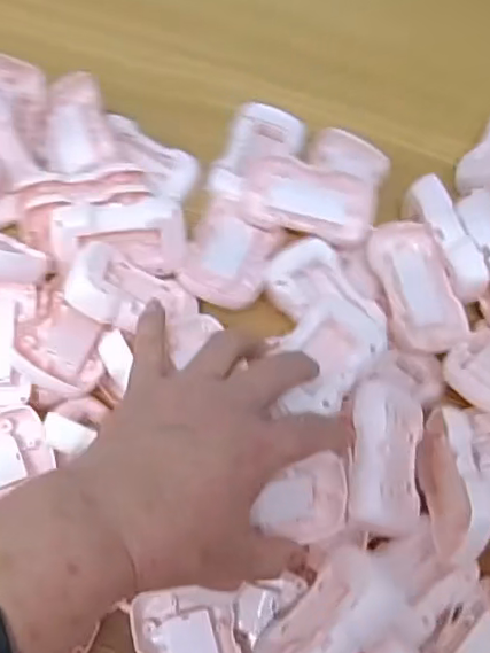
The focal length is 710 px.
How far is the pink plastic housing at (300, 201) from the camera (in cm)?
49.4
